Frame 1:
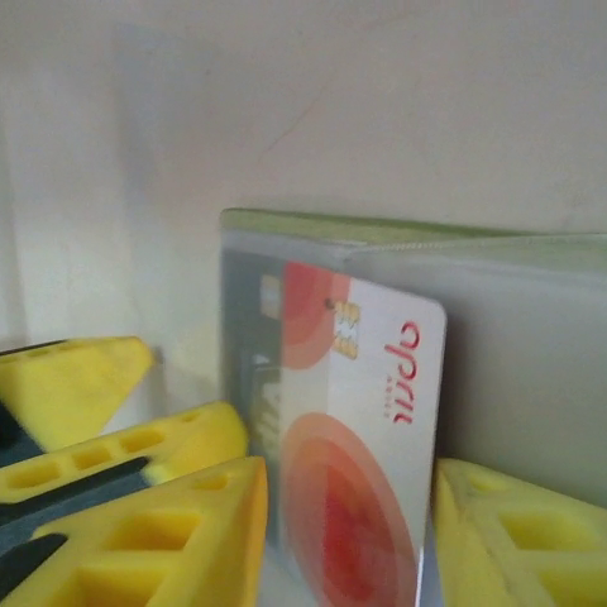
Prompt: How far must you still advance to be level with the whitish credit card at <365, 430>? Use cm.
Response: 1.4 cm

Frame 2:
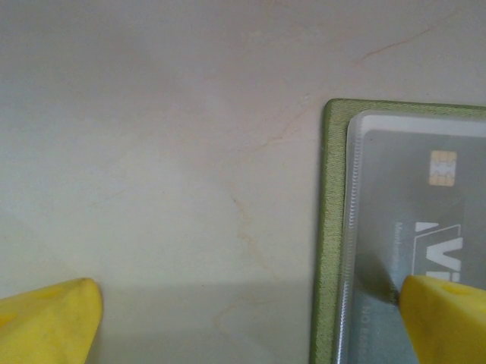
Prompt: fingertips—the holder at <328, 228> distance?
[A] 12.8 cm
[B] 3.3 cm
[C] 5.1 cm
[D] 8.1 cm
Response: B

